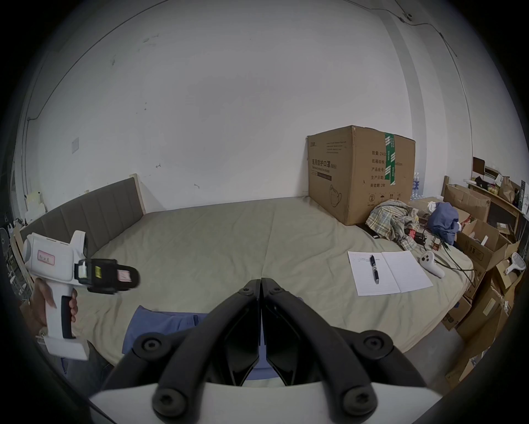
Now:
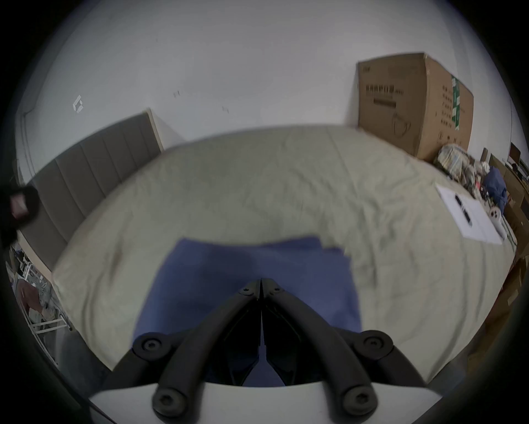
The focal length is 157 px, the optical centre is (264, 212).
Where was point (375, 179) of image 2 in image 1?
[279, 259]
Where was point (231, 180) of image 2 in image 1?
[188, 260]
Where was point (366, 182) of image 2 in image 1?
[270, 262]
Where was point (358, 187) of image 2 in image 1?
[262, 267]
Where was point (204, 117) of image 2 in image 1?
[180, 190]
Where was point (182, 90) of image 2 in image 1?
[164, 164]
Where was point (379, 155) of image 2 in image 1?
[301, 233]
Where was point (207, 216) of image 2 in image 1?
[172, 282]
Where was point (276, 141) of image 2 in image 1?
[226, 225]
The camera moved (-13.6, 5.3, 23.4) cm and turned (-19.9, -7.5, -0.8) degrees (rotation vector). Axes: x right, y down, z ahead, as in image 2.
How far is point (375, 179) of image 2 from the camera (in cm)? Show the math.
Match in image 1: (279, 259)
Lens distortion: too large to triangulate
Depth by eye: about 30.1 cm
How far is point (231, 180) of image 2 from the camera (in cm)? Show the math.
Match in image 1: (188, 260)
Lens distortion: too large to triangulate
Depth by eye: about 35.0 cm
